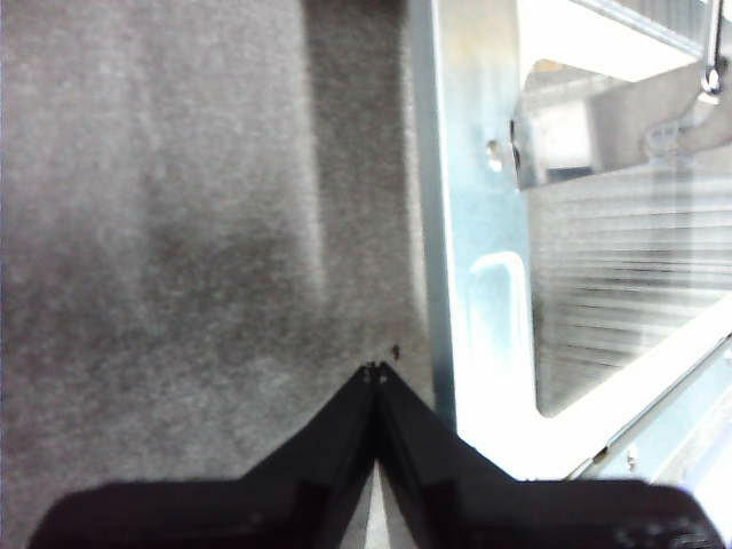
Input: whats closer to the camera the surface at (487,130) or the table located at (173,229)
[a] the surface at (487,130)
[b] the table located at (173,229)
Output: b
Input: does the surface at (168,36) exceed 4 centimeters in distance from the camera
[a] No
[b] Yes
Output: b
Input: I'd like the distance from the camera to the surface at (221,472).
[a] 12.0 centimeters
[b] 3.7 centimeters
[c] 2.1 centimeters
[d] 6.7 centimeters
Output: a
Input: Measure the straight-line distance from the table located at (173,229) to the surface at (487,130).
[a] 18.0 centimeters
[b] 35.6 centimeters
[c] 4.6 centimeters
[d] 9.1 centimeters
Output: d
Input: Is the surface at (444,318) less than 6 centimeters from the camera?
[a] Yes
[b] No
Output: b
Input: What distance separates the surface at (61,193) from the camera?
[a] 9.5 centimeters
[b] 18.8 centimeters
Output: a
